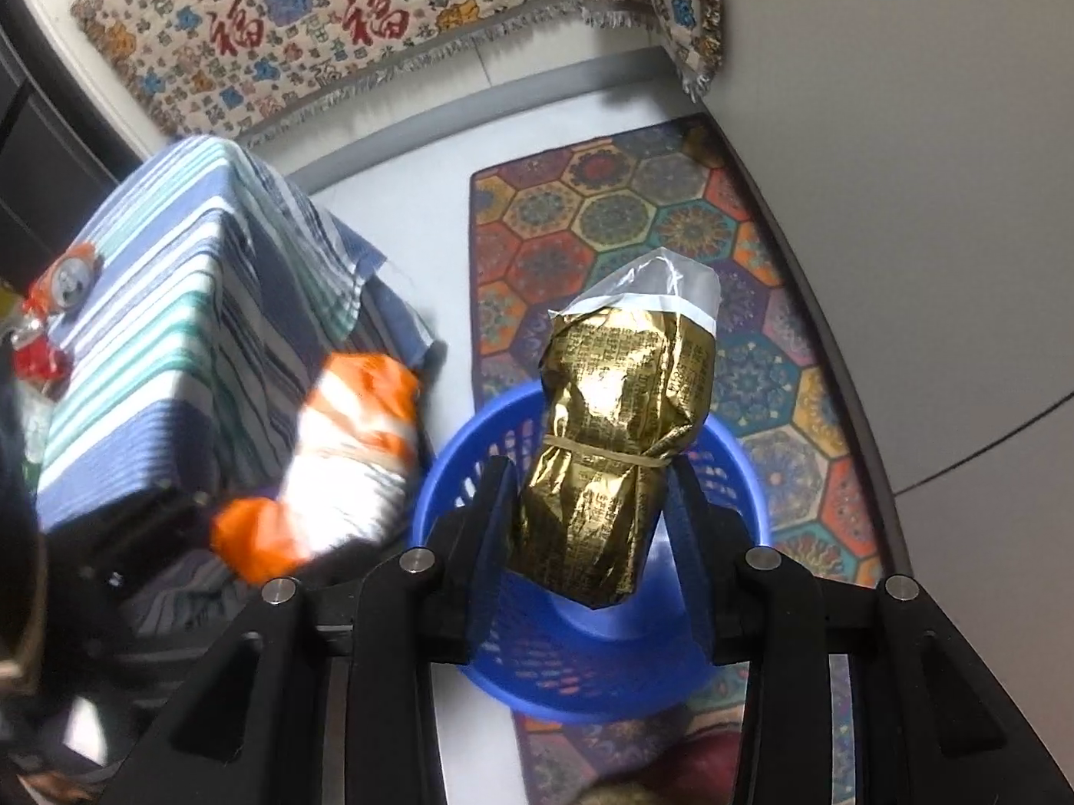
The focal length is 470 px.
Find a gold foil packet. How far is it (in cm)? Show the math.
Position in the image: (626, 372)
Edges: (547, 414), (692, 440)
Apparent span = √((692 − 547)² + (440 − 414)²) = 147 px
Actual span ≈ 3.5 cm
Distance = focal length × actual span / apparent span = 470 × 3.5 / 147 = 11.2 cm
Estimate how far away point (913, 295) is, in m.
0.298
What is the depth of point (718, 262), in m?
0.661
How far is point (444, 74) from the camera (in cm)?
77.9
